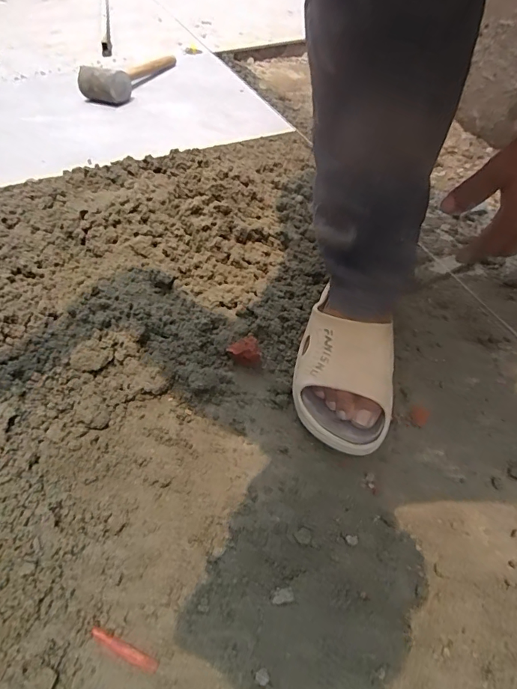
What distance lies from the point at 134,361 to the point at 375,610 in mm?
355

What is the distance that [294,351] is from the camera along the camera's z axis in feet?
1.794

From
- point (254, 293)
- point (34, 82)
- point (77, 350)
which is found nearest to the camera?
point (77, 350)

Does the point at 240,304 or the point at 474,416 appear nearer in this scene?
the point at 474,416

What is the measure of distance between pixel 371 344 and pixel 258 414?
0.483 feet

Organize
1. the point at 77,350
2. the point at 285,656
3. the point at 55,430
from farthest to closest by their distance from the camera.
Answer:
the point at 77,350, the point at 55,430, the point at 285,656

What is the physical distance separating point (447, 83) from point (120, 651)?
1.771 feet

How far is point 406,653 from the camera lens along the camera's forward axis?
13.54 inches

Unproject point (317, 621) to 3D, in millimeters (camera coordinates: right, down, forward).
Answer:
(48, 226, 355)

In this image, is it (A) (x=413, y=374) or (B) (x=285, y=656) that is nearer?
(B) (x=285, y=656)

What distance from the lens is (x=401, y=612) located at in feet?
1.183

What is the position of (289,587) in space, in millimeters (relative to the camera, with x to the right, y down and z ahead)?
(27, 208, 372)

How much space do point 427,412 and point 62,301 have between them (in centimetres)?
47.5

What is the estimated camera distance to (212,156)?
803mm

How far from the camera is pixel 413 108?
1.210ft

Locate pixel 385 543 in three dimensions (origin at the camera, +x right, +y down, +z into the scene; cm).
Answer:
(11.6, 18.2, 39.8)

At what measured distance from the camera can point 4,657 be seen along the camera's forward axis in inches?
13.16

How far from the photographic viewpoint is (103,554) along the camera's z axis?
39.7 centimetres

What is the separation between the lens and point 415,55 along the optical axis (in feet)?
1.130

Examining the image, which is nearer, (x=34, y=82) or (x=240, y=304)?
(x=240, y=304)

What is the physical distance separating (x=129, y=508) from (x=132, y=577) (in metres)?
0.064

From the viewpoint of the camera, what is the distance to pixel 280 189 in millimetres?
702

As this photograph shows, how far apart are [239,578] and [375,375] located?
23.2cm
